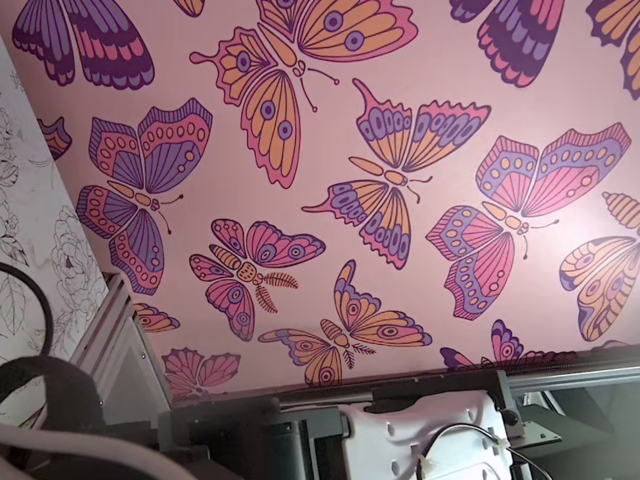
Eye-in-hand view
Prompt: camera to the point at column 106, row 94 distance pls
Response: approx. 21.1 inches

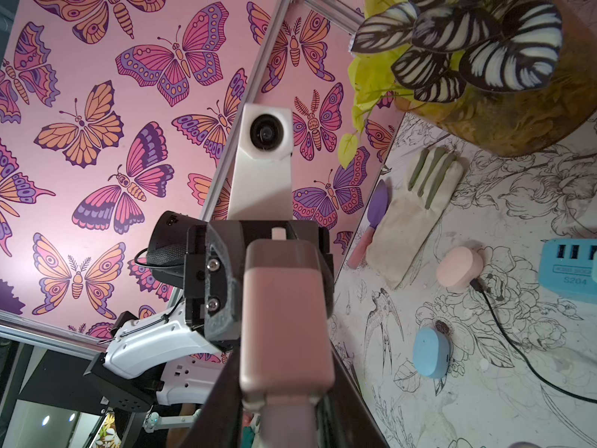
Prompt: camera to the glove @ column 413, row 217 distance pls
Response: approx. 19.4 inches

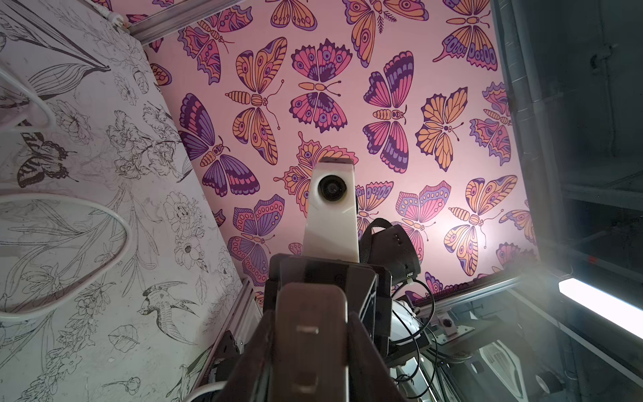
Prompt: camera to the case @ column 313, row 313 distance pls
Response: approx. 3.2 inches

